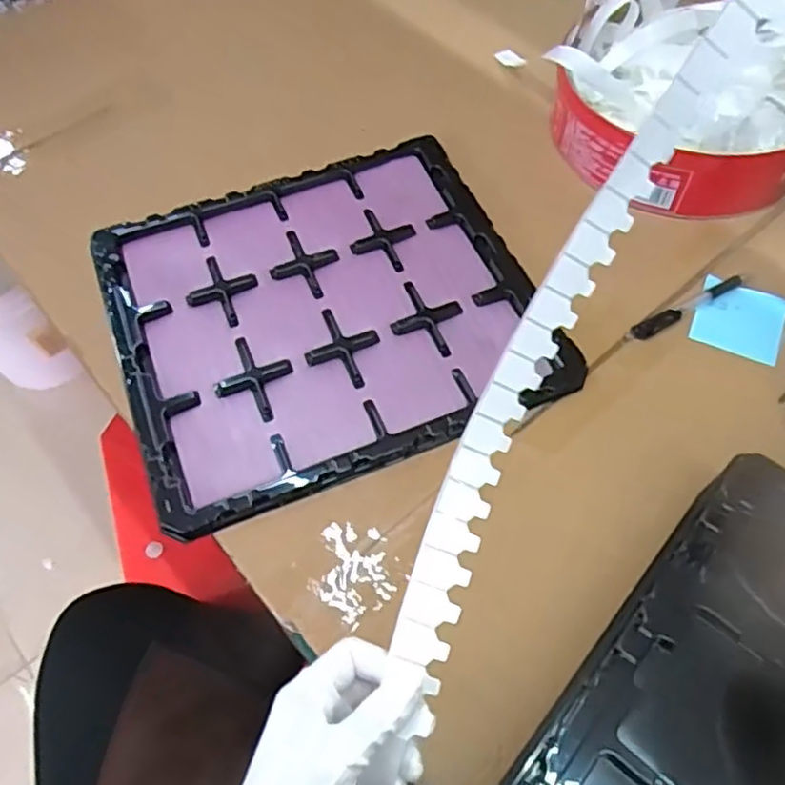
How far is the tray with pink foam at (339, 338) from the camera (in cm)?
62.2
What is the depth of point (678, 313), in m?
0.612
